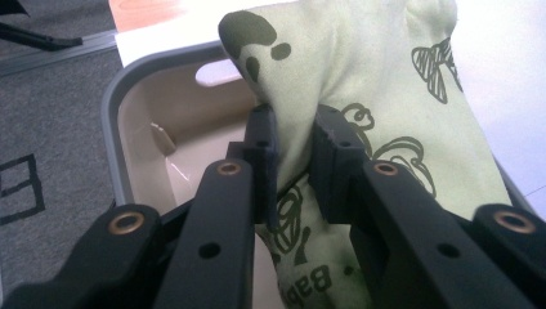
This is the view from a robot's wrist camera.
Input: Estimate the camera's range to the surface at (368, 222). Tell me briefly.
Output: Somewhere near 7.9 centimeters.
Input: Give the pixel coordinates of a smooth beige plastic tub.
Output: (144, 138)
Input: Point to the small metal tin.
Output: I can't find the small metal tin in this picture.
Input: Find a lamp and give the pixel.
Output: I don't see any lamp in this image.
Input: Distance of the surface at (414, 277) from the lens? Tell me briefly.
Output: 5.4 centimeters, roughly.
